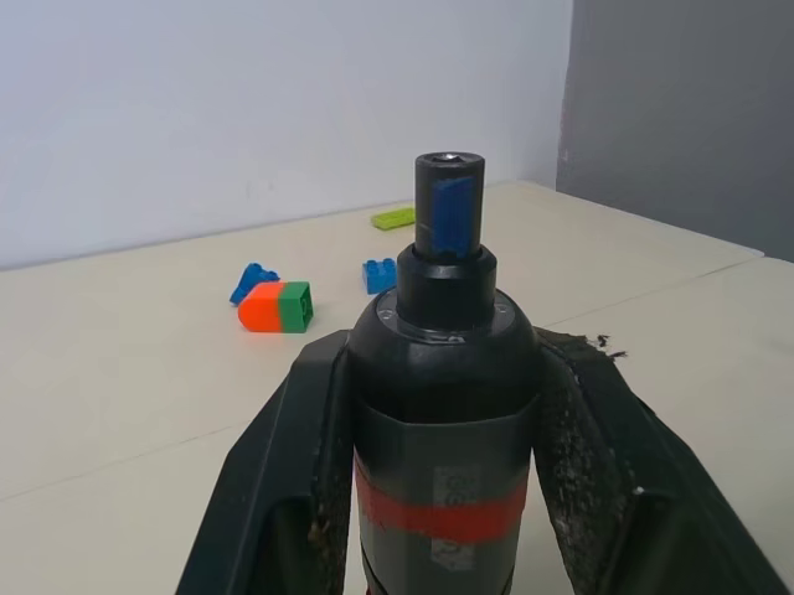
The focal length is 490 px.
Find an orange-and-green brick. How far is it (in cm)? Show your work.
Pixel: (277, 306)
Edge pixels: (238, 307), (312, 307)
Size in pixels = 312 − 238 = 74 px
Physical size ≈ 5.5 cm
Distance from the camera = focal length × physical size ÷ size in pixels = 490 × 5.5 ÷ 74 = 36.4 cm
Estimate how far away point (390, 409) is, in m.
0.07
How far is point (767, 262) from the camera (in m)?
0.47
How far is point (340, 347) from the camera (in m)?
0.08
